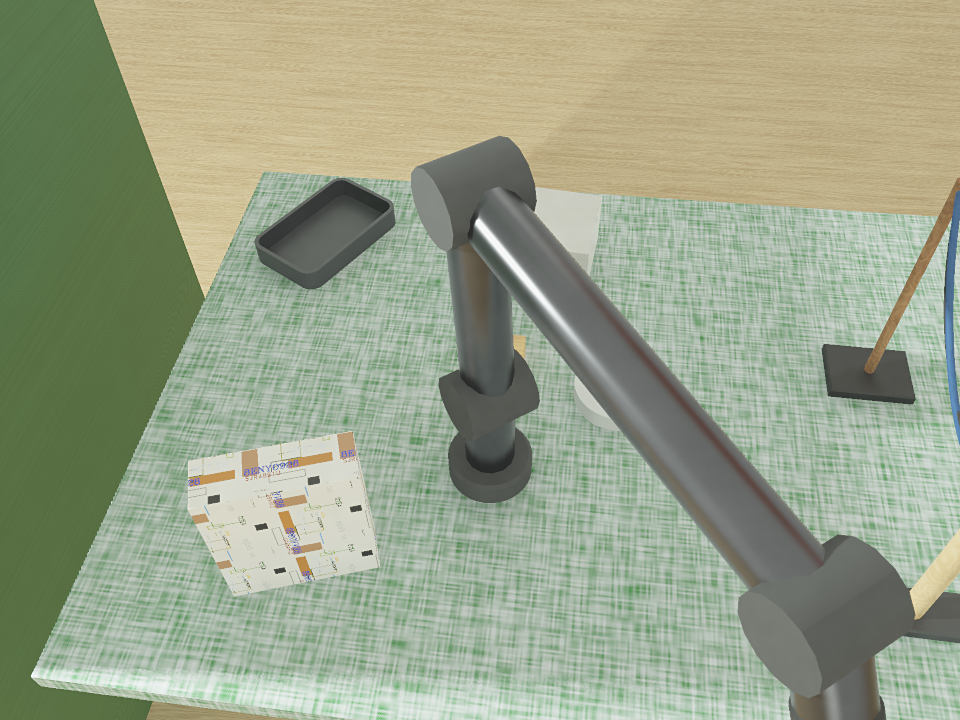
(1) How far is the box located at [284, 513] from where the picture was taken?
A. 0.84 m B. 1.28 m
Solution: A
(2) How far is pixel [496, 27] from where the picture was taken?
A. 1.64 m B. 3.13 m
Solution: B
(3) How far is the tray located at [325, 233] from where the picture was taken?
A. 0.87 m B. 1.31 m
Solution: B
